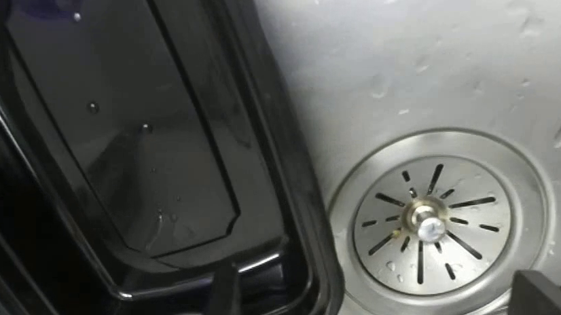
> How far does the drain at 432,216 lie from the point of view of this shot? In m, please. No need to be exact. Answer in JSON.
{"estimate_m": 0.25}
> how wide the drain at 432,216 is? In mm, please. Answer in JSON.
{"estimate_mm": 79}
